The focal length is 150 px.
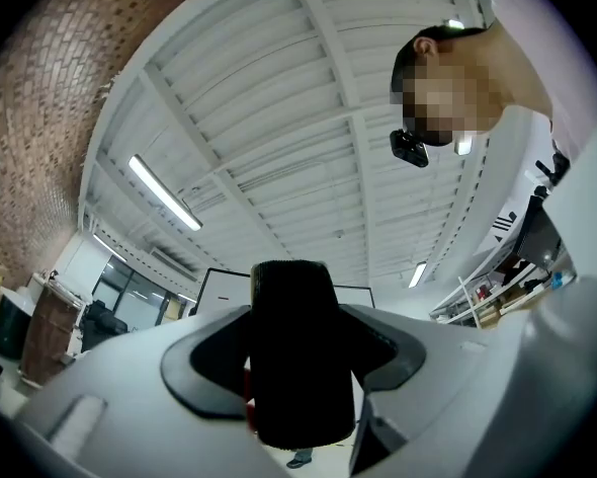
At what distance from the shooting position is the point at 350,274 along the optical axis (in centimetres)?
358.0

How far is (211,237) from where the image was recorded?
260.8 cm

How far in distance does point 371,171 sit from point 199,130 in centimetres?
189.1

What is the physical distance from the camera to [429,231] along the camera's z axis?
2.36m

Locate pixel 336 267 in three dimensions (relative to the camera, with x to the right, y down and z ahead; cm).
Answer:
(83.9, 64.0, 330.4)

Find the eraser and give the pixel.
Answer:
(300, 367)

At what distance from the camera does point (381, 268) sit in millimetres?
3342

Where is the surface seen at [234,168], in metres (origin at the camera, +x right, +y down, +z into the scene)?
(-0.759, -0.836, 1.622)

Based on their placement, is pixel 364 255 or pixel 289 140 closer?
pixel 289 140

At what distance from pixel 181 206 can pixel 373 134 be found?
226.7cm

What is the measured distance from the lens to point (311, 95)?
1.06 m

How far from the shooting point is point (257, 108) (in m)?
1.14

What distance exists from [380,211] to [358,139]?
47.77 inches

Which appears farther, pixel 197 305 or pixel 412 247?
pixel 412 247

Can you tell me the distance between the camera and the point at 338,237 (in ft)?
8.19

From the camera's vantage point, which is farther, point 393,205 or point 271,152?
point 393,205

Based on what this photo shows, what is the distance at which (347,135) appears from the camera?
1324mm

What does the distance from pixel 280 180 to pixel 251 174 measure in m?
0.36
